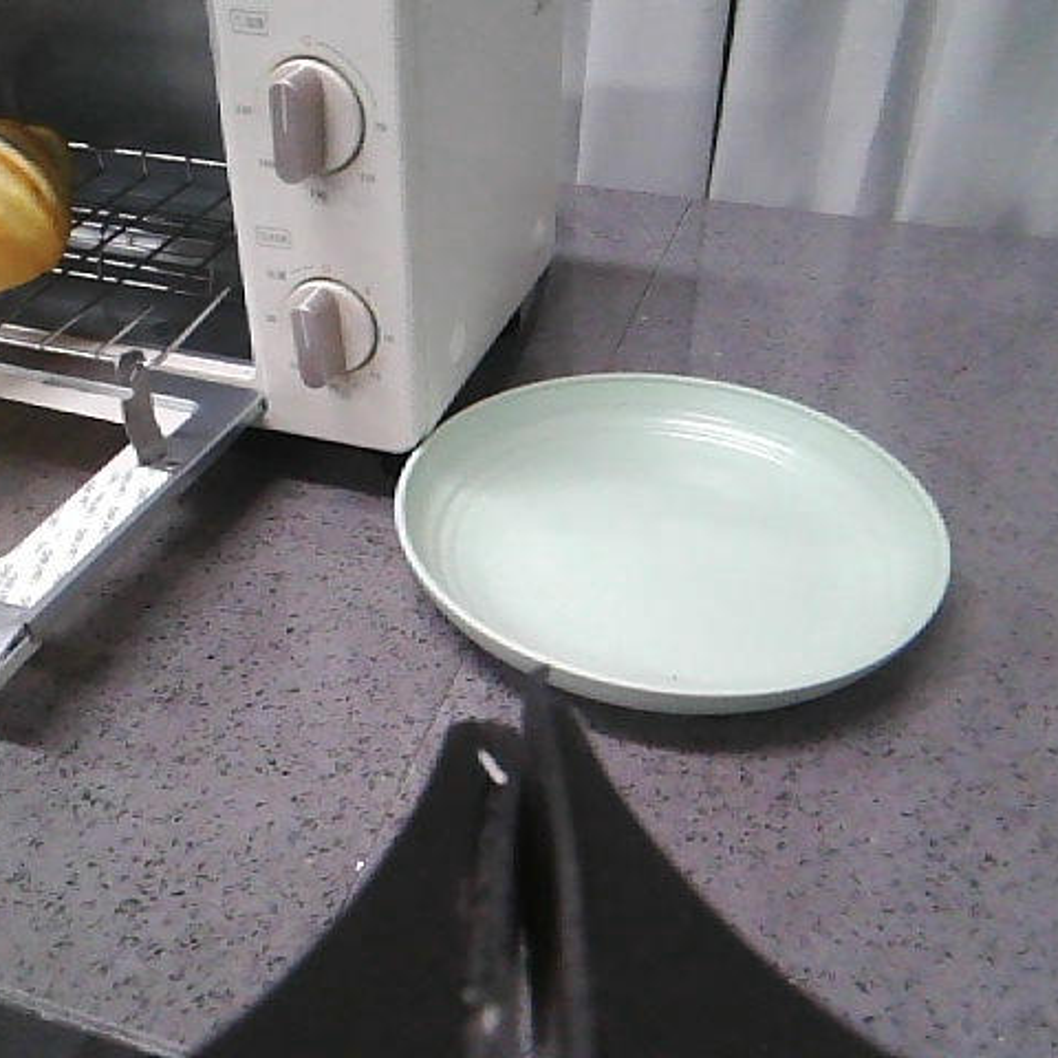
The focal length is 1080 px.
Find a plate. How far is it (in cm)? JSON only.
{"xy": [662, 541], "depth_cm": 41.5}
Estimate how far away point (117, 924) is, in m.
0.283
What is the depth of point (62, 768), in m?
0.324
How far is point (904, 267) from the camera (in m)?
0.646
